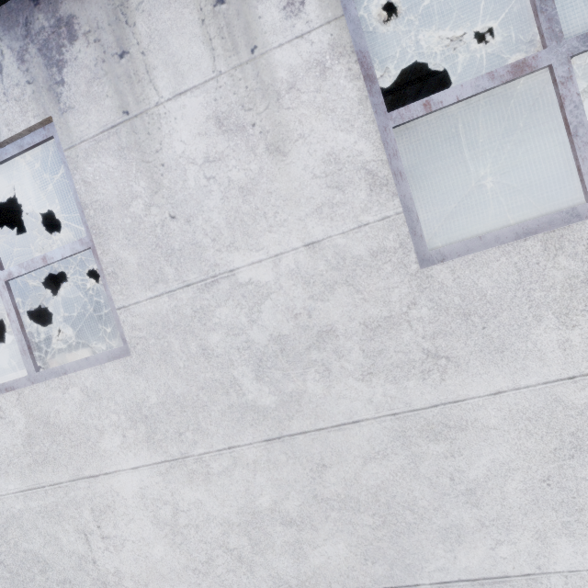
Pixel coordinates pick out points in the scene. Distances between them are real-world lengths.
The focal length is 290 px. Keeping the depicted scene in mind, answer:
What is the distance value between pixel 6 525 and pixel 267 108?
458cm

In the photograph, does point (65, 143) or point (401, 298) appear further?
point (65, 143)

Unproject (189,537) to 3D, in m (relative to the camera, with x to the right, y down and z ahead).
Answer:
(-0.91, 2.12, 2.55)

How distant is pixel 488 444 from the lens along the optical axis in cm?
205

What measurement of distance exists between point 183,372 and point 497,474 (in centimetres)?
244

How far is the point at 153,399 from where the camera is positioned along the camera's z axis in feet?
8.19

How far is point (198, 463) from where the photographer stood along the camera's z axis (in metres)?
2.47

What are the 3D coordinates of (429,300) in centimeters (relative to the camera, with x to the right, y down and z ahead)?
(94, 5, 204)

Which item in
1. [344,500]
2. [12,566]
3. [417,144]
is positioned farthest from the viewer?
[417,144]

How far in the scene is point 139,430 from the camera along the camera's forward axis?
8.37 feet

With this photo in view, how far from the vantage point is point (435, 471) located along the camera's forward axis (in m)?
2.13

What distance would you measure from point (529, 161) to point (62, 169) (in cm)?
1396

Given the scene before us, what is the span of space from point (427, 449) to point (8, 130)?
427 centimetres

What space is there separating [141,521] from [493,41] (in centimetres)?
941

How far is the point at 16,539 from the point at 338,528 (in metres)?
3.21

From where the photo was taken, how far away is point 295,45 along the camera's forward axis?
2.05m

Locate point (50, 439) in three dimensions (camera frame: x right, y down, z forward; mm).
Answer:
(-2267, 1353, 2732)

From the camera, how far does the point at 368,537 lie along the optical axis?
7.43 ft

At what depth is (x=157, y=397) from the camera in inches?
98.0

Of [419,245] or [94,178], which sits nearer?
[419,245]

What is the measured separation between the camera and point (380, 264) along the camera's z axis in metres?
2.07

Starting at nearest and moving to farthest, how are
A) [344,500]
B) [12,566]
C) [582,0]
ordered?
[344,500] → [12,566] → [582,0]
